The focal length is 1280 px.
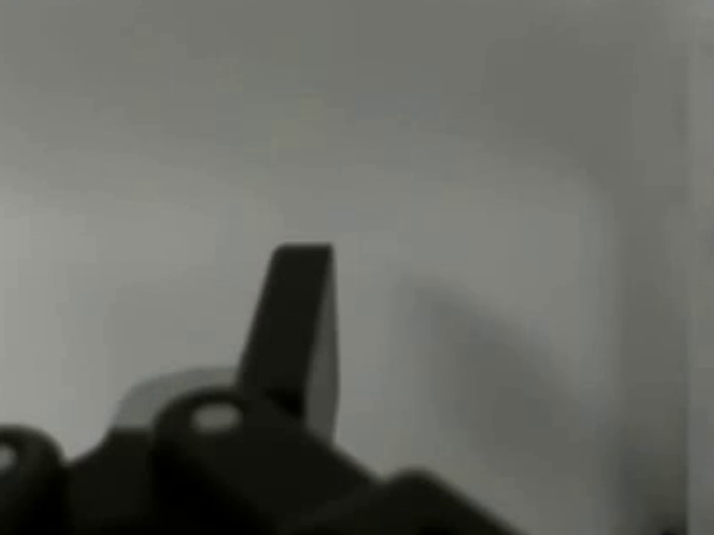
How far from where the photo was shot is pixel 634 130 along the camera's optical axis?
0.188m

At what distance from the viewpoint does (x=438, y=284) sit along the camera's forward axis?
0.200m

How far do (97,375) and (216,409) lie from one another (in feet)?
0.314

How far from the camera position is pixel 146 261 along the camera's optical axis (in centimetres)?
20.2

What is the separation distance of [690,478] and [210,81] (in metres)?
0.096

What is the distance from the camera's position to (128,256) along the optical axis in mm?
202

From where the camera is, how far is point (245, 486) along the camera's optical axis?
0.358ft

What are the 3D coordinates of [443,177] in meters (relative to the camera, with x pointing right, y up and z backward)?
(0.013, 0.014, -0.193)

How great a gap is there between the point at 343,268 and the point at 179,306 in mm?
27

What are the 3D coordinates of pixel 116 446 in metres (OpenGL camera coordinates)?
(-0.022, -0.016, -0.124)

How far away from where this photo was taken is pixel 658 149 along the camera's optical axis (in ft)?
0.619

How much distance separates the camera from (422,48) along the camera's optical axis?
0.610ft

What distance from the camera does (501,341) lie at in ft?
0.664

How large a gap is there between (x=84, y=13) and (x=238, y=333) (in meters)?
0.055

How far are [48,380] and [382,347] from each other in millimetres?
54

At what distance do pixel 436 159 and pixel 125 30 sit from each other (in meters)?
0.050

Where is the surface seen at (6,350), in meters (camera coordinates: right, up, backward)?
(-0.055, -0.013, -0.210)

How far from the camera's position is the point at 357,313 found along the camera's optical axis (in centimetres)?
20.3
